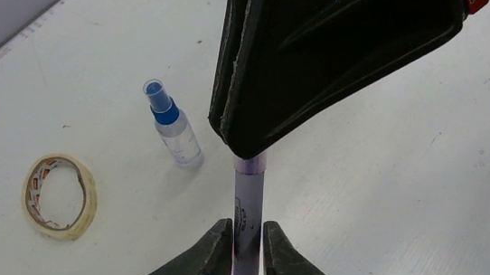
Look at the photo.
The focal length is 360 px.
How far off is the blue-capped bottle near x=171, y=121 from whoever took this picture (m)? Somewhere near 0.325 meters.
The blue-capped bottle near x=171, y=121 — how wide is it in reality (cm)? roughly 2.9 centimeters
